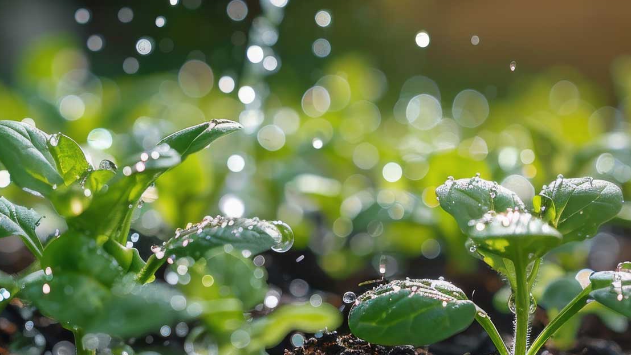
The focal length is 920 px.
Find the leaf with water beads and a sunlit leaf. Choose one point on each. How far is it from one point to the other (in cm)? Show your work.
Leaf with water beads: at (411, 312), depth ≈ 26.8 cm
Sunlit leaf: at (228, 237), depth ≈ 26.1 cm
Gap across the image ≈ 5.7 cm
Depth gap = 26.8 − 26.1 = 0.7 cm
Total distance = √(gap across the image² + depth gap²) = √(5.7² + 0.7²) = 5.7 cm
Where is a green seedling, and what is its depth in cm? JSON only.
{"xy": [108, 253], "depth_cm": 26.9}
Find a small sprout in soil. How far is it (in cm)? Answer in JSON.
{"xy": [521, 266], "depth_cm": 28.2}
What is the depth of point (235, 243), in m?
0.26
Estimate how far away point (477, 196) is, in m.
0.28
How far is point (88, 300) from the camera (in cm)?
24.1
